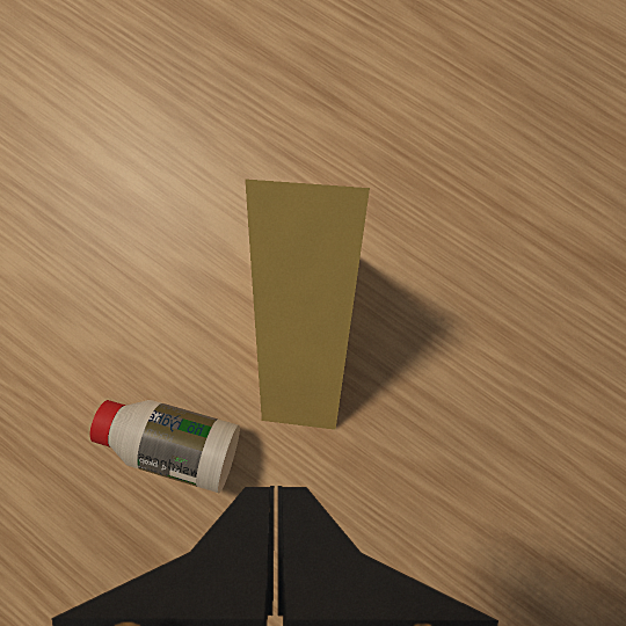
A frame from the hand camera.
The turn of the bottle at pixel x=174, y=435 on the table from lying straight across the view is 14°.
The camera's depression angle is 86°.
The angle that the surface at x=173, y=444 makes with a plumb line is 78°.
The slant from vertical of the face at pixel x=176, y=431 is 57°.
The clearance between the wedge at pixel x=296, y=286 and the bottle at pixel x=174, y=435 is 1.7cm.
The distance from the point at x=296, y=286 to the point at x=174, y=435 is 13.7cm.
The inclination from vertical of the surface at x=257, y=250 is 39°.
